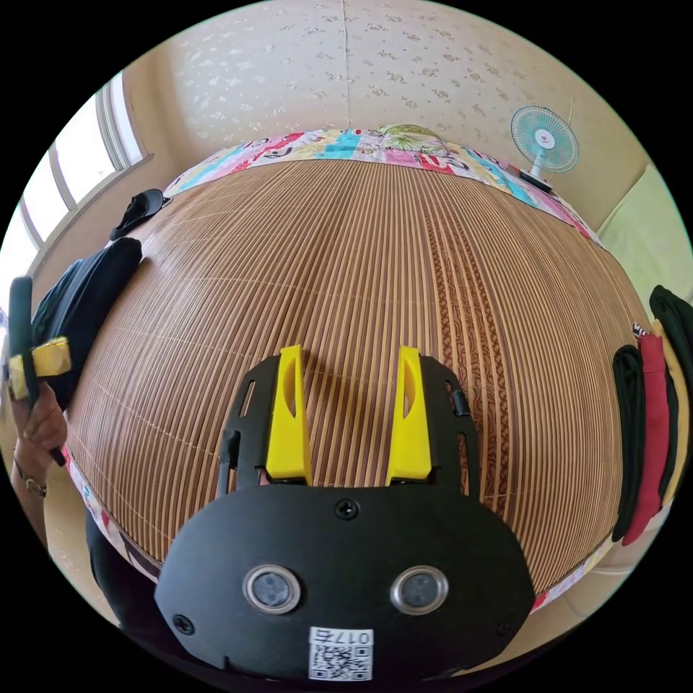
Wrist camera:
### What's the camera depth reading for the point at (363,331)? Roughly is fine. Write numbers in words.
nineteen centimetres

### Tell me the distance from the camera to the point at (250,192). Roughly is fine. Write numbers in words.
thirty-four centimetres

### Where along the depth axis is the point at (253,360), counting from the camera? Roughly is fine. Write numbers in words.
seventeen centimetres

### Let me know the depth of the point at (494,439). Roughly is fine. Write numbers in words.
fourteen centimetres

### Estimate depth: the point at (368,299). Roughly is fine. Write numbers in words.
twenty centimetres

